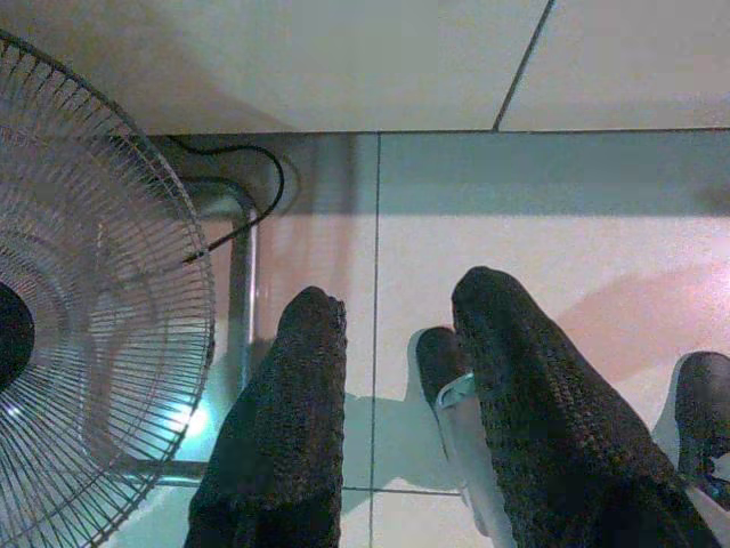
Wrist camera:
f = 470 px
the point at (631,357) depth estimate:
24 inches
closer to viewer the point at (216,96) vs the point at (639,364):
The point at (216,96)
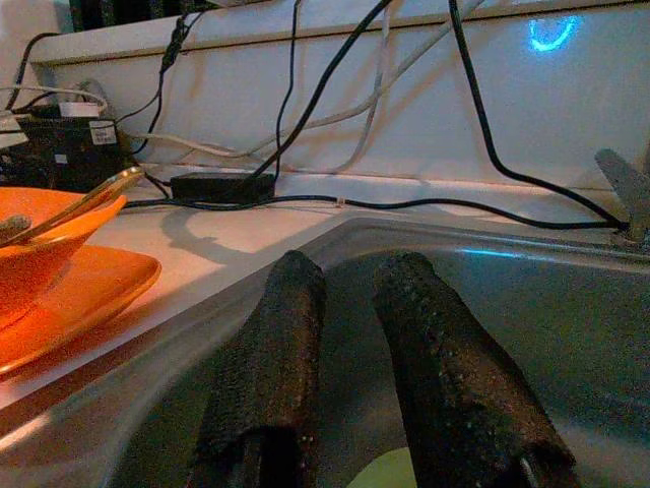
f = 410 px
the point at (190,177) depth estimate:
21 inches
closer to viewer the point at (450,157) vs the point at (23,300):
The point at (23,300)
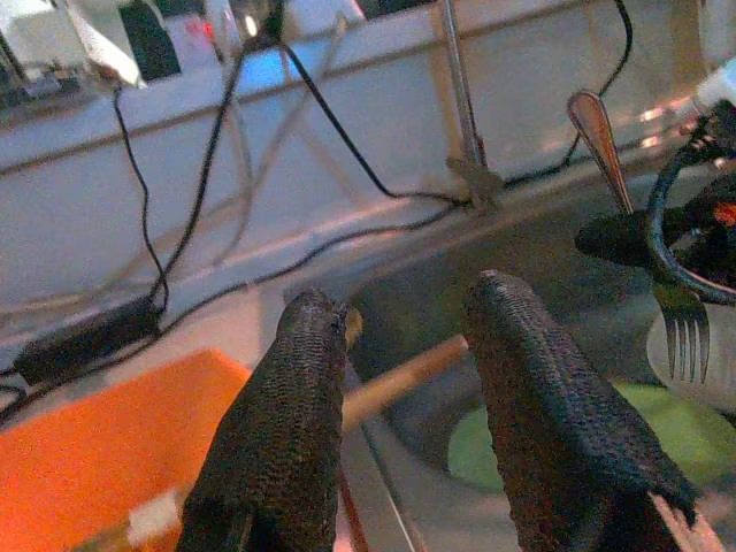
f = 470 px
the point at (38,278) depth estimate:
19 inches
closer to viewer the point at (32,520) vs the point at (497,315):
The point at (497,315)
